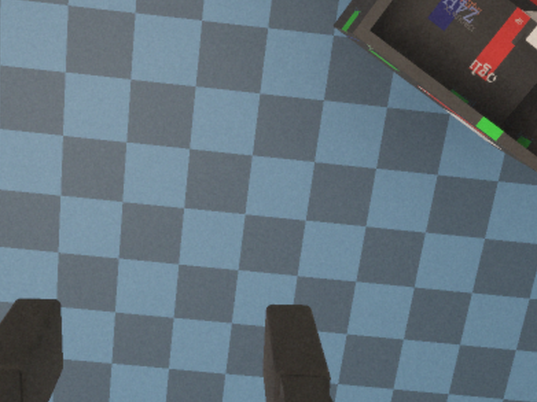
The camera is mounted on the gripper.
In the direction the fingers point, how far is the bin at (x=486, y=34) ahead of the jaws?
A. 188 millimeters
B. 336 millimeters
B
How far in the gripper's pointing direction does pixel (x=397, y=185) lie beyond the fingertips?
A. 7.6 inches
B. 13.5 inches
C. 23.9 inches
B
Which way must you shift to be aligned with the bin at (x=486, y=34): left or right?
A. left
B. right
B
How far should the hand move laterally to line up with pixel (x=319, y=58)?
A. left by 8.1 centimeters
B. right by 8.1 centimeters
B
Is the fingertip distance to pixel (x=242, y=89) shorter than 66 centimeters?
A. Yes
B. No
A
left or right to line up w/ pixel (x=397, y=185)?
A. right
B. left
A
